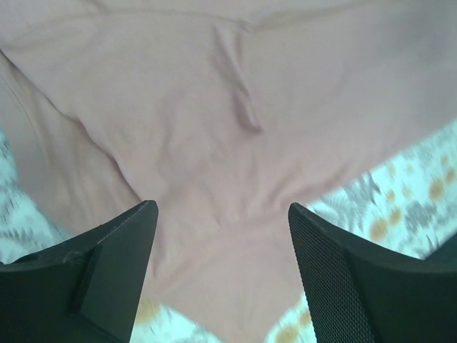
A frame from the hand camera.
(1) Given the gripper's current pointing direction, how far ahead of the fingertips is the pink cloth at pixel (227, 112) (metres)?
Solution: 0.167 metres along the approach axis.
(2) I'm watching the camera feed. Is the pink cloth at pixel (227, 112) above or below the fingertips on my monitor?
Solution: The pink cloth at pixel (227, 112) appears above the fingertips in the shot.
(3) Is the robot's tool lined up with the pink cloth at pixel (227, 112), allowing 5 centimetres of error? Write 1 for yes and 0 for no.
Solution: 0
